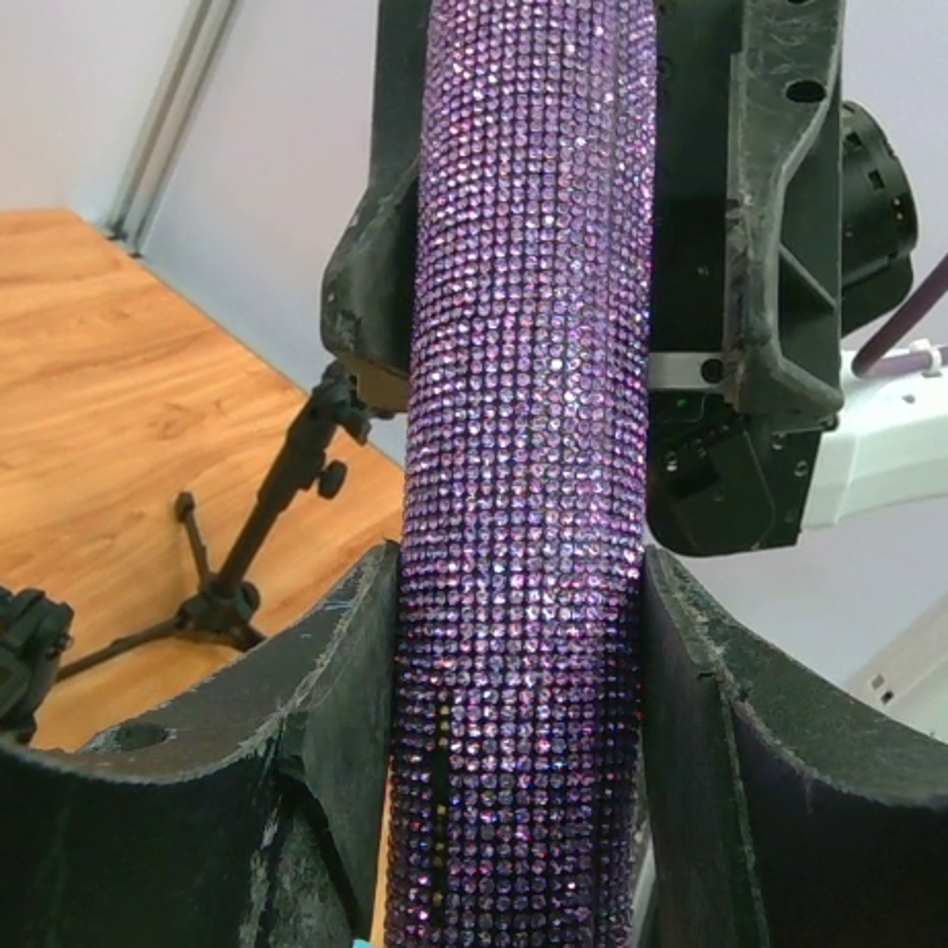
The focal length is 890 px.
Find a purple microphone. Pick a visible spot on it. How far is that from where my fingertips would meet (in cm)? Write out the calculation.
Where the fingertips would meet: pixel (522, 568), depth ≈ 14.9 cm
Purple microphone: pixel (528, 271), depth ≈ 13.1 cm
Ahead = object depth - fingertip depth = 13.1 - 14.9 = -1.8 cm
Right of the fingertips ≈ 0.1 cm
Down from the fingertips ≈ -4.6 cm
Distance = √(ahead² + right² + down²) = √((-1.8)² + 0.1² + (-4.6)²) = 4.9 cm
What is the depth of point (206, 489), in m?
0.644
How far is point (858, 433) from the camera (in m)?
0.333
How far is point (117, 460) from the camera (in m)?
0.615
